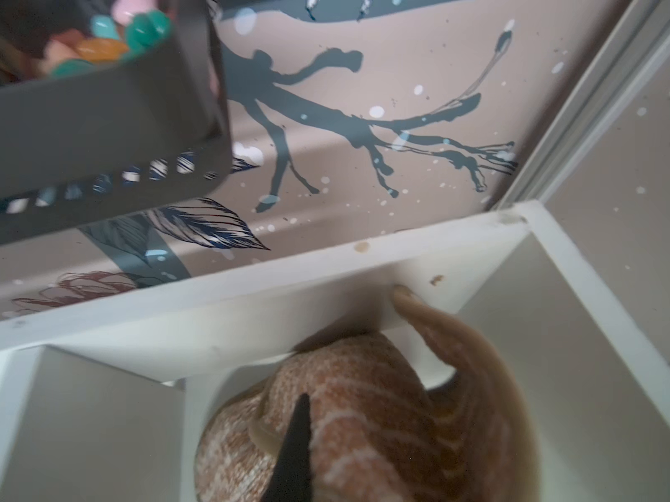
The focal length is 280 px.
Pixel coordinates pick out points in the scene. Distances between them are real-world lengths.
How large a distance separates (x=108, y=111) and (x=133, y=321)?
0.07 meters

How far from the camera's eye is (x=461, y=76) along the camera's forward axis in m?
0.34

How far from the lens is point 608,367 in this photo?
0.307ft

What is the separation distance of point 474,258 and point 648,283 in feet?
1.35

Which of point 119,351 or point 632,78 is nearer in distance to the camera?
point 119,351

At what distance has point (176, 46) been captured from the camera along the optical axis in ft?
0.31

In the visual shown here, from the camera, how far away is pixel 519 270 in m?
0.12

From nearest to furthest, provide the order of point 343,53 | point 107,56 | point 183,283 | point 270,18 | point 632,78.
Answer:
point 183,283 → point 107,56 → point 270,18 → point 343,53 → point 632,78

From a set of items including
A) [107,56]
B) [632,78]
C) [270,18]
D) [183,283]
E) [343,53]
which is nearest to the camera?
[183,283]

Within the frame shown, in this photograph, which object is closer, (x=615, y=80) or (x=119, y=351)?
(x=119, y=351)

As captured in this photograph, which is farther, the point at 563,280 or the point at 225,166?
the point at 225,166

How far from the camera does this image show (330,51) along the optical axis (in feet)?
0.92

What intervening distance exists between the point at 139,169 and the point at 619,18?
48.6 cm

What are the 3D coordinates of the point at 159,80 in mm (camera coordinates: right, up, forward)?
(-63, 57, 96)

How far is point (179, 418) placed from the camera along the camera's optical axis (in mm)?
158

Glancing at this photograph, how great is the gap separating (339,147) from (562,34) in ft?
0.89

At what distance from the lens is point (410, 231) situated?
11.0 centimetres

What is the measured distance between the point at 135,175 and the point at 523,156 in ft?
1.82

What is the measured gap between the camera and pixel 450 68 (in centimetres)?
33.3

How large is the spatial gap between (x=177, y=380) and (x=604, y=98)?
1.695 ft

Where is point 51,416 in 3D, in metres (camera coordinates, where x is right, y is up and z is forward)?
(-0.098, -0.053, 0.090)

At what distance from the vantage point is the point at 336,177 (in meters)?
0.42

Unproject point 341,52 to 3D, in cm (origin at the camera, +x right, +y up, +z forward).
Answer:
(0.6, 18.8, 28.4)
